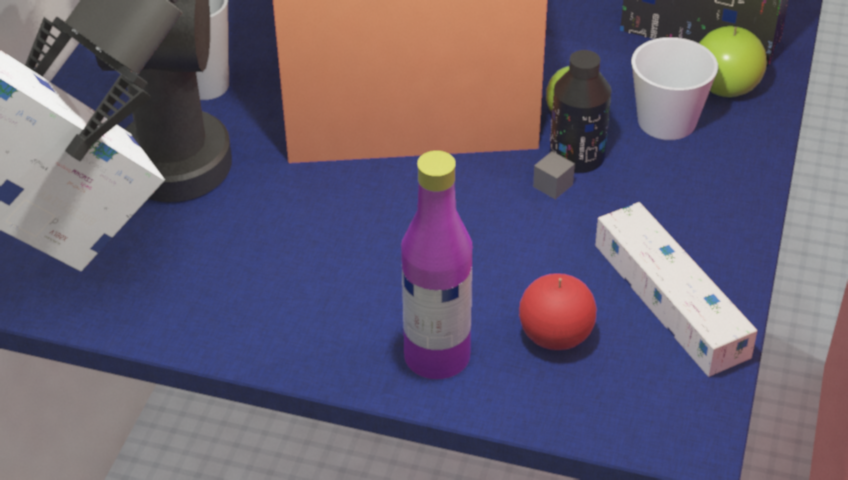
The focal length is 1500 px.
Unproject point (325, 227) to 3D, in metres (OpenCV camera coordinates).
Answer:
(-0.097, -0.012, 1.487)

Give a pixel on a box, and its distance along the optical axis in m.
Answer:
(675, 289), 1.369 m

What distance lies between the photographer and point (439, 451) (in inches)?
90.59

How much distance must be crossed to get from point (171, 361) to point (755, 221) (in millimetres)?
585

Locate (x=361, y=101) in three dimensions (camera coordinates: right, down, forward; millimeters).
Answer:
(-63, -139, 1507)

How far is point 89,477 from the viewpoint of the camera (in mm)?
2211

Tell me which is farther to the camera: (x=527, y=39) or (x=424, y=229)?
(x=527, y=39)

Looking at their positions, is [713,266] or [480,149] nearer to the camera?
[713,266]

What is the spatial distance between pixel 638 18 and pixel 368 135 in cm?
36.4

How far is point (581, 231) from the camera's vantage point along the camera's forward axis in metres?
1.480

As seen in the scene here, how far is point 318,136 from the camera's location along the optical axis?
1535mm

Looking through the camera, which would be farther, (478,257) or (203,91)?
(203,91)

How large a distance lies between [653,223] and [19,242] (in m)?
0.617

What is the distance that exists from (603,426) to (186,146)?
0.507 m

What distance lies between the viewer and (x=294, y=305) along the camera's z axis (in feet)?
4.631

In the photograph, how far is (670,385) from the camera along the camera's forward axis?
1.338 meters

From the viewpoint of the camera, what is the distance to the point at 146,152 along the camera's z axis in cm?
150.7

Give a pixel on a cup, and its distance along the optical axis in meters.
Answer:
(672, 71), 1.595 meters

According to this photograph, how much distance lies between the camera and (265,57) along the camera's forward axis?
5.527 ft
